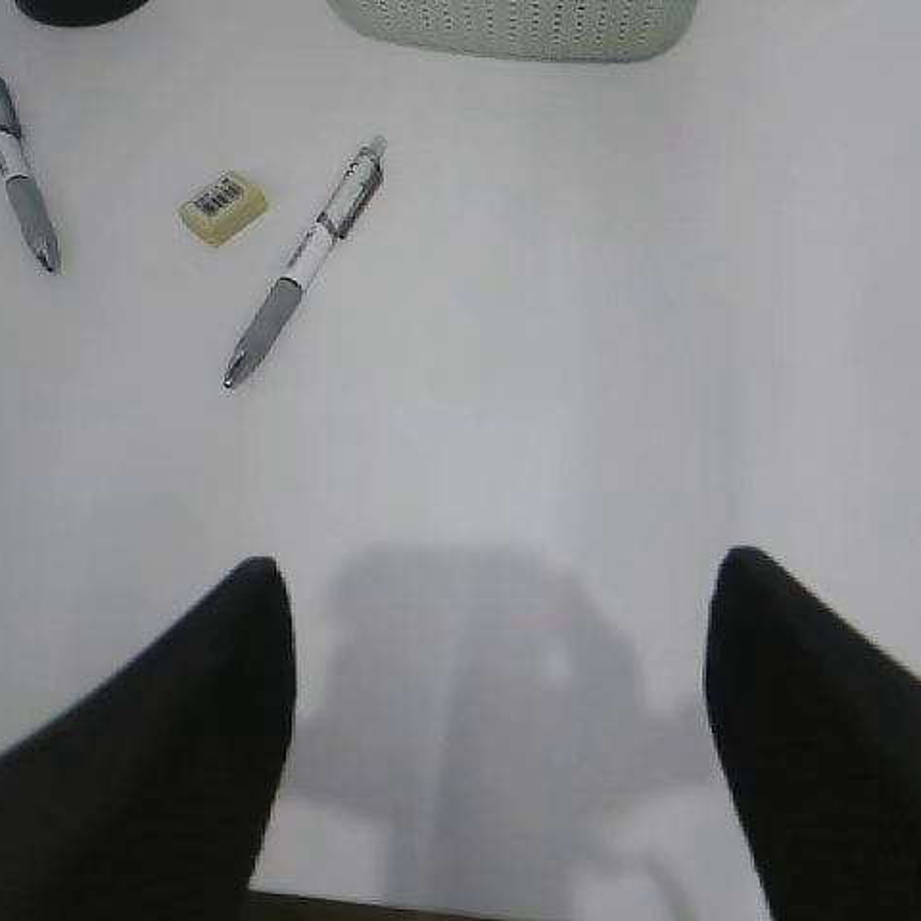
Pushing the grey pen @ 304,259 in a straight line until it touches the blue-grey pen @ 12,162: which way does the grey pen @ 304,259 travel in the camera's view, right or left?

Left.

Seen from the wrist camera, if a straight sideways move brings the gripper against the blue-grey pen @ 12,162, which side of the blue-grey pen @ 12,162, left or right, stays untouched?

Left.

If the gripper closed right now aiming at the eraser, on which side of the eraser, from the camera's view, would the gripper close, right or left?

Right.

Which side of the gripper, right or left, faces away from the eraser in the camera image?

Right.

